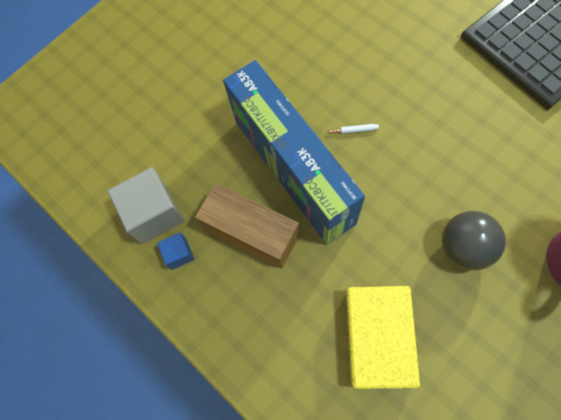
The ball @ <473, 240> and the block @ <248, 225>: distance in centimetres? 20.6 centimeters
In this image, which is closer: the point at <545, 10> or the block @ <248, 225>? the block @ <248, 225>
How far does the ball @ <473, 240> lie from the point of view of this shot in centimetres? 42.6 centimeters
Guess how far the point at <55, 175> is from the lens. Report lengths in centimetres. 53.5 centimeters
